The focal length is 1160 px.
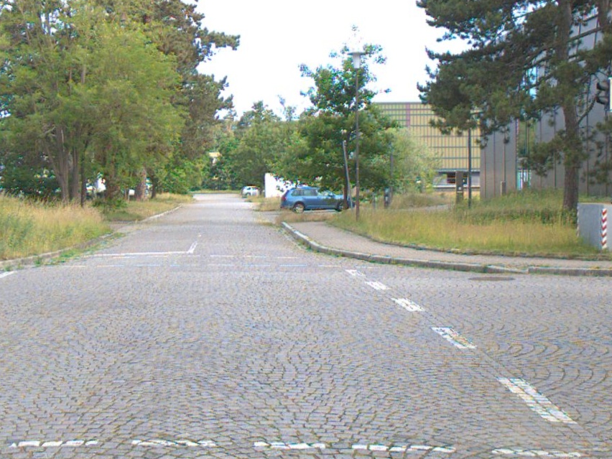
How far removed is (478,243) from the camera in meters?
26.1

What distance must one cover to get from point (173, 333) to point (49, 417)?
13.1ft

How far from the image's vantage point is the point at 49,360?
383 inches

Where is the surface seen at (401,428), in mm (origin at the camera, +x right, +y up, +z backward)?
(581, -1165, -7250)

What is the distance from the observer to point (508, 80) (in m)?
37.8

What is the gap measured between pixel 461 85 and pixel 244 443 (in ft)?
103

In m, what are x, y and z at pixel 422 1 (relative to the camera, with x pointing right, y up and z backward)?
(4.02, 7.53, -40.49)

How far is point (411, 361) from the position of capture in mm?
9768

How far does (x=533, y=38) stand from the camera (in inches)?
1772

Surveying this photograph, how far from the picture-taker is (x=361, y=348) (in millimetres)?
10473

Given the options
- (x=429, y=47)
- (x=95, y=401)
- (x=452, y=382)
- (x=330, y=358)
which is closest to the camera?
(x=95, y=401)

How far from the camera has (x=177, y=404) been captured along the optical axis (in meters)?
7.80

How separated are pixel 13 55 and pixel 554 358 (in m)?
53.7

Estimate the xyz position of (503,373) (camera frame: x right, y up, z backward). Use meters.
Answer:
(1.55, -1.08, -9.30)

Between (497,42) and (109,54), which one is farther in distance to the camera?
(109,54)

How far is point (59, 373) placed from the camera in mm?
9041

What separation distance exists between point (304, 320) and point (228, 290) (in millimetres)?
3687

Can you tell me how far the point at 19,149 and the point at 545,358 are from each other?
48939 mm

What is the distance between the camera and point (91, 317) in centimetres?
1276

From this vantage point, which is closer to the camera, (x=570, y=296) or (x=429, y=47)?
(x=570, y=296)

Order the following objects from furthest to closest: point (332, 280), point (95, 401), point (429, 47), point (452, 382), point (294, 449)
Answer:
1. point (429, 47)
2. point (332, 280)
3. point (452, 382)
4. point (95, 401)
5. point (294, 449)

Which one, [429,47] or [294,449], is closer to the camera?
[294,449]

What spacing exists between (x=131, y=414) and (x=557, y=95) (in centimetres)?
2921
